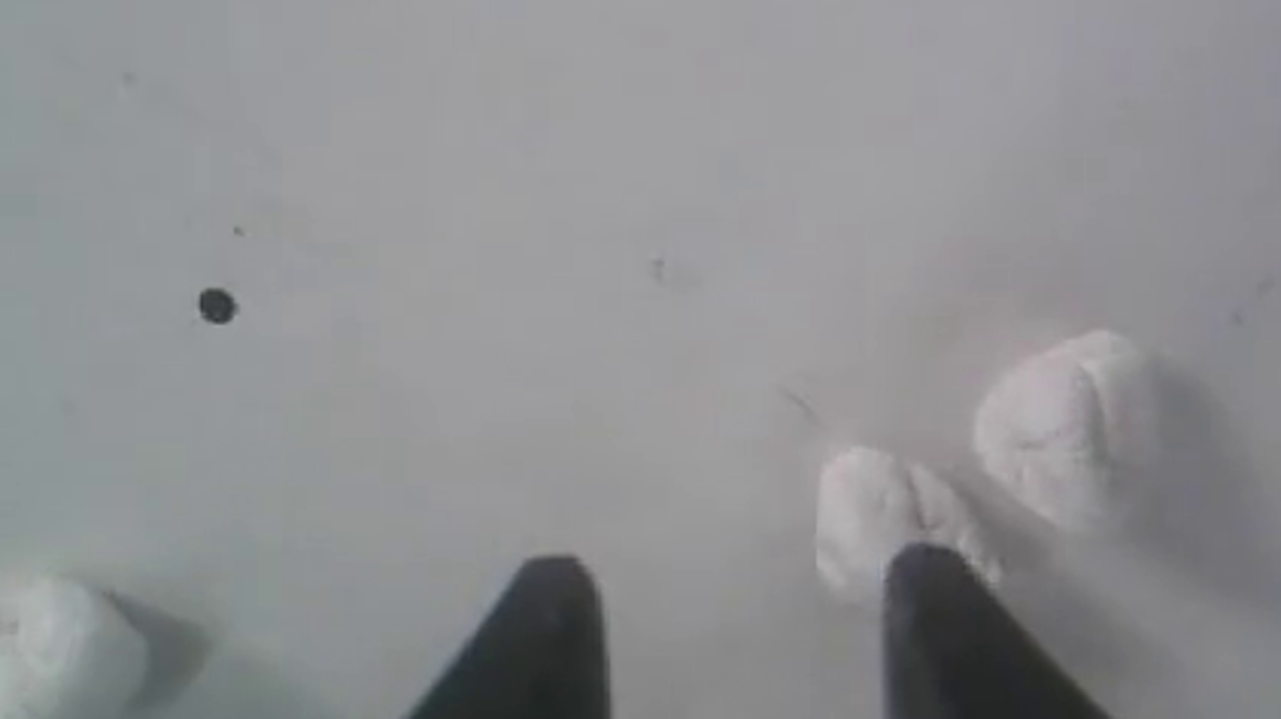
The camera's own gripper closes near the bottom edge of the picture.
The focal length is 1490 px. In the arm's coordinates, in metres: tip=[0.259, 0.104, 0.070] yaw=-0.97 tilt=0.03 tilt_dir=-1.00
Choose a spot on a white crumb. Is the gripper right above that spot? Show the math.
White crumb: at (878, 514)
Where the gripper would land: (706, 373)
Gap right in the image ≈ 0.021 m
Gap up in the image ≈ -0.018 m
Image right, in the arm's axes = (cos(yaw), sin(yaw)) = (cos(-0.97), sin(-0.97)) = (0.565, -0.825)
Image up, in the arm's axes = (-sin(yaw), cos(yaw)) = (0.825, 0.565)
Move = gap right × image right + gap up × image up = 0.021 × (0.565, -0.825) + (-0.018) × (0.825, 0.565) = (-0.003, -0.027) m
Target = tip + move = (0.259, 0.104) + (-0.003, -0.027) = (0.256, 0.077) m
Distance to move = √((-0.003)² + (-0.027)²) = 0.027 m
Lined up (within 0.02 m)? 0.027 ≥ 0.02, so no
